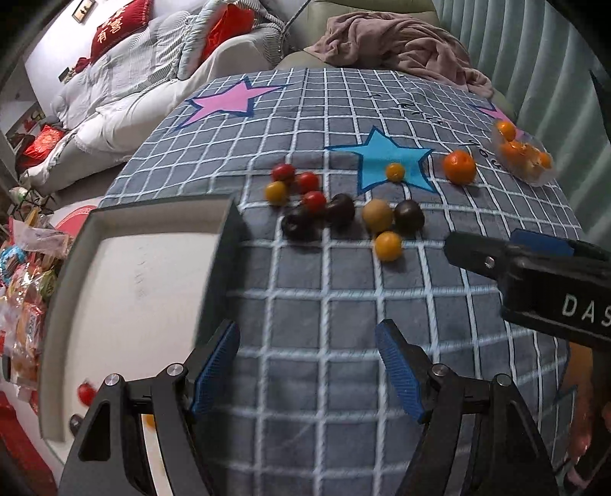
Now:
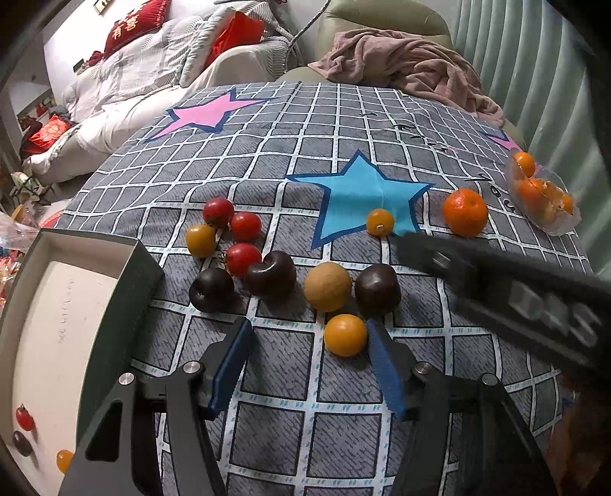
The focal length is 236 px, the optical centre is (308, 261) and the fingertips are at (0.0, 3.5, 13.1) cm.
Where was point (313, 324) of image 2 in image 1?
[370, 240]
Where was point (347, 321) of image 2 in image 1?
[390, 235]
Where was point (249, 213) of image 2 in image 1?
[308, 173]
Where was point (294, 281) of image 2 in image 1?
[354, 213]
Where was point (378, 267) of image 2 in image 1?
[406, 201]
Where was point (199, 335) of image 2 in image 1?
[290, 258]
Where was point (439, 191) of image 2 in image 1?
[439, 154]
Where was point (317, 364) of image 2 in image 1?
[378, 266]
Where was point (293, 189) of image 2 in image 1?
[335, 156]
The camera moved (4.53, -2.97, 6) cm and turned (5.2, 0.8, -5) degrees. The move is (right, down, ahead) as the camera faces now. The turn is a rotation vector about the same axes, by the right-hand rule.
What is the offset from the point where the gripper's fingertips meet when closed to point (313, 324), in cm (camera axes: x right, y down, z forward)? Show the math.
Same point in image 1: (370, 240)
Lens distortion: small
Without the rotation = (370, 240) rotated by (-5.2, -0.8, 5) degrees = (367, 267)
Disparity in y = 267 − 324 = -57 px
Pixels from centre = 267 − 261 = 6 px
Depth = (focal length × move down − pixels from centre × move ahead) / disparity = (236 × (-2.97) − 6 × 6) / (-57) = (-700.92 − 36) / (-57) = -736.92 / (-57) = 12.9 cm
Right of the camera = (x − centre x) × depth / focal length = (313 − 308) × 12.9 / 236 = 0.3 cm
Down from the camera = (y − centre y) × depth / focal length = (324 − 261) × 12.9 / 236 = 3.4 cm
Offset = (right, down, depth) − fingertips = (0.3, 3.4, 12.9) − (0.0, 3.5, 13.1) = (0.3, -0.1, -0.2) cm
Between the fingers? yes
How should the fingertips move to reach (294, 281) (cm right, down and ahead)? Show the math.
Same point in image 1: (354, 213)
Lens distortion: small
Without the rotation = (354, 213) rotated by (-5.2, -0.8, 5) degrees = (353, 239)
Disparity in x = 353 − 294 = 59 px
Pixels from centre = 353 − 308 = 45 px
Depth = (focal length × move right − pixels from centre × move ahead) / disparity = (236 × 4.53 − 45 × 6) / 59 = (1069.08 − 270) / 59 = 799.08 / 59 = 13.5 cm
Right of the camera = (x − centre x) × depth / focal length = (294 − 308) × 13.5 / 236 = -0.8 cm
Down from the camera = (y − centre y) × depth / focal length = (281 − 261) × 13.5 / 236 = 1.1 cm
Offset = (right, down, depth) − fingertips = (-0.8, 1.1, 13.5) − (0.0, 3.5, 13.1) = (-0.8, -2.4, 0.4) cm
Between the fingers? no
